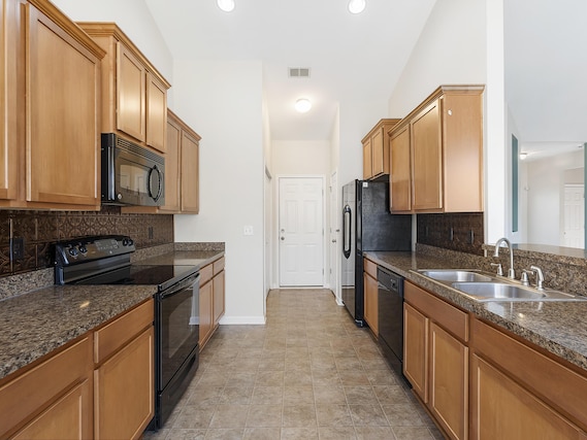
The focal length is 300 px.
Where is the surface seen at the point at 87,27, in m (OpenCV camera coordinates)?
(-1.13, -1.06, 1.70)

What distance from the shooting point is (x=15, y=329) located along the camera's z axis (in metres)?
1.05

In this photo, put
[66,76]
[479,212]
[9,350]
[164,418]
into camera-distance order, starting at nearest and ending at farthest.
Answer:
1. [9,350]
2. [66,76]
3. [164,418]
4. [479,212]

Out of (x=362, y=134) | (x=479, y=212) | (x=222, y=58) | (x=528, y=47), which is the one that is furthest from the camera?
(x=362, y=134)

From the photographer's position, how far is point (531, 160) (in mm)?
6619

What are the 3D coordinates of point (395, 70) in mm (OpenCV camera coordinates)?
(1296, -1892, 3780)

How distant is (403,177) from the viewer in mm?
2916

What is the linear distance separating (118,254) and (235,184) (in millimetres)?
1635

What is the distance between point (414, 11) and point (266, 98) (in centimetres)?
208

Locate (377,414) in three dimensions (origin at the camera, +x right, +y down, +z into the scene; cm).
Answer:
(56, 129, 198)

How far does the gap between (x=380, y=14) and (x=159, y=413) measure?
384 centimetres

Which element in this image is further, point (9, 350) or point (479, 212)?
point (479, 212)

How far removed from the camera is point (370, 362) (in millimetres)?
2707

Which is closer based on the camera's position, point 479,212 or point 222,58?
point 479,212

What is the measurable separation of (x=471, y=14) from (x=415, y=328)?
2.41 m

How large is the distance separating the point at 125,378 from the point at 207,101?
10.1 ft

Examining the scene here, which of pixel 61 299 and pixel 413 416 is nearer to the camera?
pixel 61 299

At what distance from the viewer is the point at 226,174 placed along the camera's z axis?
3.62m

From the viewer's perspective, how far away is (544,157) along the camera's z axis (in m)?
6.31

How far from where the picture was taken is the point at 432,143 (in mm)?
2304

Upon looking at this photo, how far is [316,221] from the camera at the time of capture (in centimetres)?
567

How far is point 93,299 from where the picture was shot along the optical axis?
145 centimetres

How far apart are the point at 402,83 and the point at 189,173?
2.81m
